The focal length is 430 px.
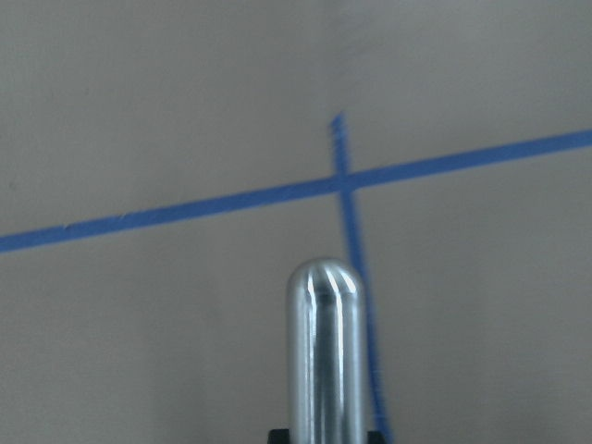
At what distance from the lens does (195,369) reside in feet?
0.752

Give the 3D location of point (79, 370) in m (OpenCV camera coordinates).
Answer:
(-0.117, 0.079, 0.232)

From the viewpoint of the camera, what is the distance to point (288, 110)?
234 millimetres

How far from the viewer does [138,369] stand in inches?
9.10

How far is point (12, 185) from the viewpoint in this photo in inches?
9.14

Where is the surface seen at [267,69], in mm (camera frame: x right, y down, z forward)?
(-16, -84, 234)

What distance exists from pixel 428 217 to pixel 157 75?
0.168 metres

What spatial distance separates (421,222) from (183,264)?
13.2cm

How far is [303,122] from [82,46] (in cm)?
12.8

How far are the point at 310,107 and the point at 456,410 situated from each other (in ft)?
0.606

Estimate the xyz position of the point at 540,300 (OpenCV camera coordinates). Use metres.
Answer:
(0.137, 0.042, 0.241)

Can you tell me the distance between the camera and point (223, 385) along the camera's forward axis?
228mm

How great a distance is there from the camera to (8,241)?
0.233 meters

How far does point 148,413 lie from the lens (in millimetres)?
230

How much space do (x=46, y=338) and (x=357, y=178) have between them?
18.9 cm

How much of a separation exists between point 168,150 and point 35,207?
0.079m

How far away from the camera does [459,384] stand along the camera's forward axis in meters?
0.238

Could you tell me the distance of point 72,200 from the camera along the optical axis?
0.233 m
